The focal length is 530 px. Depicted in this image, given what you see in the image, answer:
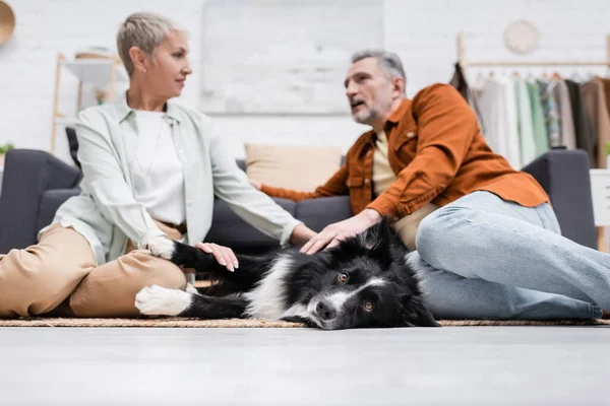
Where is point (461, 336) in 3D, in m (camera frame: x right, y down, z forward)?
(0.31, 0.26, 1.05)

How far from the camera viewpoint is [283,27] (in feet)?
16.0

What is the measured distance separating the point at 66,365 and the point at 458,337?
0.71 m

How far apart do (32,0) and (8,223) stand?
3.57 meters

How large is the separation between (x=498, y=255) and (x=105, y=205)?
1210mm

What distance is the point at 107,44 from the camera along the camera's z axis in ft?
16.2

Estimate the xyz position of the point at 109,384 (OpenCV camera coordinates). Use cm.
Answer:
(-19, 17, 51)

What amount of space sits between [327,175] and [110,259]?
5.40 ft

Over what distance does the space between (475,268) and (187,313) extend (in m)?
0.82

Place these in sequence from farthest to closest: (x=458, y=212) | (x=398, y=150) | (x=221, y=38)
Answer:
(x=221, y=38)
(x=398, y=150)
(x=458, y=212)

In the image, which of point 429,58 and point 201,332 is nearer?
point 201,332

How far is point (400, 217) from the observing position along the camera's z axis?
5.81ft

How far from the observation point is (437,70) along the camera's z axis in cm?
488

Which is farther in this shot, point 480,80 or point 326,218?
point 480,80

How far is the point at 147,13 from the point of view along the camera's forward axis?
203cm

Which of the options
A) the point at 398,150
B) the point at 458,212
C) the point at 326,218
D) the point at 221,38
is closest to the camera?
the point at 458,212

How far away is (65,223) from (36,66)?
382cm

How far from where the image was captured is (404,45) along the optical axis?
16.1 ft

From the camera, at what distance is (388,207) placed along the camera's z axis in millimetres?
1694

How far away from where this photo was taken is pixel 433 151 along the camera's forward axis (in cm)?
176

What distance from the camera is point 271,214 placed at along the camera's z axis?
1973 millimetres

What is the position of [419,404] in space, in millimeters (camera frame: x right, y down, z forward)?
(93, 164, 430)

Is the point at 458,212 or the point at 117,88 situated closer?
the point at 458,212
